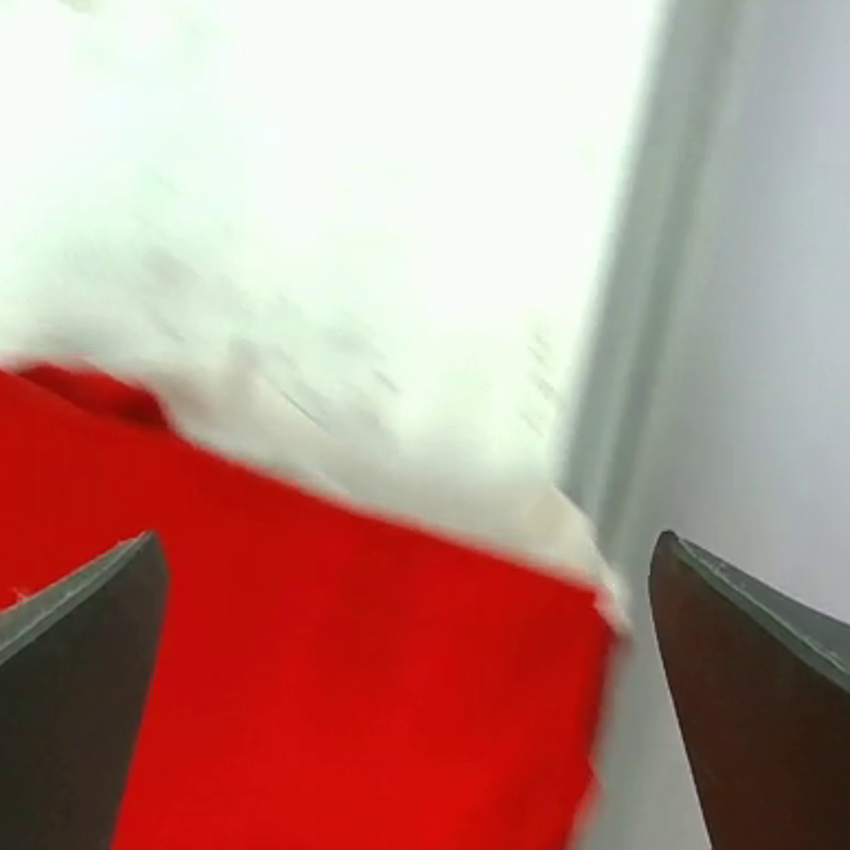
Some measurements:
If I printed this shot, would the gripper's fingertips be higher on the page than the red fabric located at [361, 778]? Yes
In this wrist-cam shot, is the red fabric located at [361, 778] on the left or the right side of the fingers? Left
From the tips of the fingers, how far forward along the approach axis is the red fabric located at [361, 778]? 3 cm
